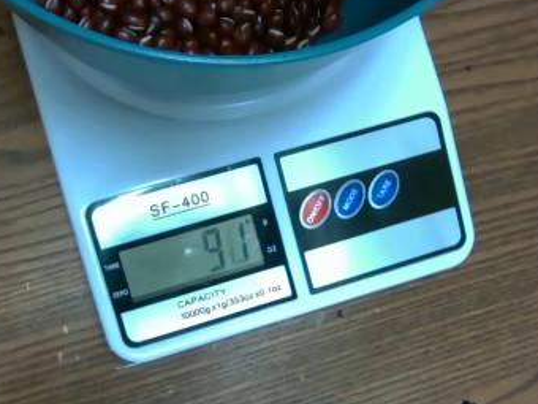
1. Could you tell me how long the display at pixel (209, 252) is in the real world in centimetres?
5.1 centimeters.
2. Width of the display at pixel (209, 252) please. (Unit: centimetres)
2.0 centimeters.
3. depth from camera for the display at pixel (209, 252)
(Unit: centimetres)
19.5 centimeters.
